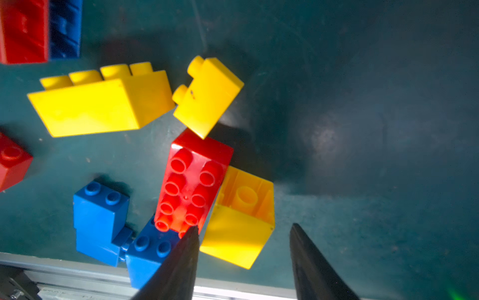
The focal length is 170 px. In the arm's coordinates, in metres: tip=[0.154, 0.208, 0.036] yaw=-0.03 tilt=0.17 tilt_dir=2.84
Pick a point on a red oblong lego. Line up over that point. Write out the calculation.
Red oblong lego: pixel (191, 182)
Spot straight below the gripper: (237, 236)
Gap right in the picture ~ -0.029 m
Gap up in the picture ~ 0.023 m
Picture right, in the arm's axes = (cos(yaw), sin(yaw)) = (cos(-0.03), sin(-0.03)) = (1.000, -0.030)
Picture up, in the arm's axes = (-sin(yaw), cos(yaw)) = (0.030, 1.000)
Move = gap right * picture right + gap up * picture up = -0.029 * (1.000, -0.030) + 0.023 * (0.030, 1.000) = (-0.028, 0.024) m
Target = tip + move = (0.154, 0.208) + (-0.028, 0.024) = (0.126, 0.232) m
Distance to move = sqrt((-0.028)**2 + 0.024**2) = 0.037 m
Lined up before moving (within 0.02 m)? 0.037 >= 0.02, so no
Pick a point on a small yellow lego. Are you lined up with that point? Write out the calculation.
Small yellow lego: pixel (241, 220)
Spot straight below the gripper: (237, 236)
Gap right in the picture ~ 0.002 m
Gap up in the picture ~ 0.011 m
Picture right, in the arm's axes = (cos(yaw), sin(yaw)) = (cos(-0.03), sin(-0.03)) = (1.000, -0.030)
Picture up, in the arm's axes = (-sin(yaw), cos(yaw)) = (0.030, 1.000)
Move = gap right * picture right + gap up * picture up = 0.002 * (1.000, -0.030) + 0.011 * (0.030, 1.000) = (0.002, 0.011) m
Target = tip + move = (0.154, 0.208) + (0.002, 0.011) = (0.156, 0.219) m
Distance to move = sqrt(0.002**2 + 0.011**2) = 0.011 m
Lined up (within 0.02 m)? 0.011 < 0.02, so yes
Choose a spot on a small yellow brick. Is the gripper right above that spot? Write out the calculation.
Small yellow brick: pixel (207, 95)
Spot straight below the gripper: (237, 236)
Gap right in the picture ~ -0.017 m
Gap up in the picture ~ 0.070 m
Picture right, in the arm's axes = (cos(yaw), sin(yaw)) = (cos(-0.03), sin(-0.03)) = (1.000, -0.030)
Picture up, in the arm's axes = (-sin(yaw), cos(yaw)) = (0.030, 1.000)
Move = gap right * picture right + gap up * picture up = -0.017 * (1.000, -0.030) + 0.070 * (0.030, 1.000) = (-0.015, 0.071) m
Target = tip + move = (0.154, 0.208) + (-0.015, 0.071) = (0.139, 0.279) m
Distance to move = sqrt((-0.015)**2 + 0.071**2) = 0.073 m
Lined up (within 0.02 m)? 0.073 >= 0.02, so no
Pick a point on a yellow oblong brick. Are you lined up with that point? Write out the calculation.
Yellow oblong brick: pixel (103, 104)
Spot straight below the gripper: (237, 236)
Gap right in the picture ~ -0.058 m
Gap up in the picture ~ 0.068 m
Picture right, in the arm's axes = (cos(yaw), sin(yaw)) = (cos(-0.03), sin(-0.03)) = (1.000, -0.030)
Picture up, in the arm's axes = (-sin(yaw), cos(yaw)) = (0.030, 1.000)
Move = gap right * picture right + gap up * picture up = -0.058 * (1.000, -0.030) + 0.068 * (0.030, 1.000) = (-0.056, 0.070) m
Target = tip + move = (0.154, 0.208) + (-0.056, 0.070) = (0.098, 0.278) m
Distance to move = sqrt((-0.056)**2 + 0.070**2) = 0.090 m
Lined up (within 0.02 m)? 0.090 >= 0.02, so no
